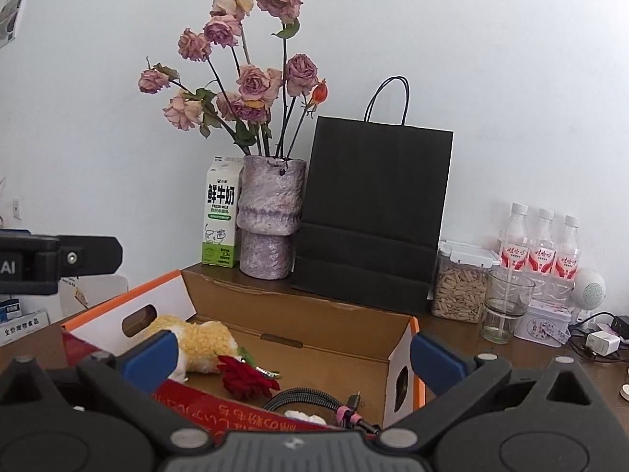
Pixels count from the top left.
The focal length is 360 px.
If I flick the yellow plush toy sideways toward whichever left-or-right border of the image is closest, does it go left or right?
Answer:
left
If the photo were flipped upside down, which of the red packet at (228, 414) or the yellow plush toy would end up nearer the top edge?
Answer:
the red packet
If both were the same real size, which would look smaller in the photo: the red packet at (228, 414) or the yellow plush toy?
Answer:
the yellow plush toy
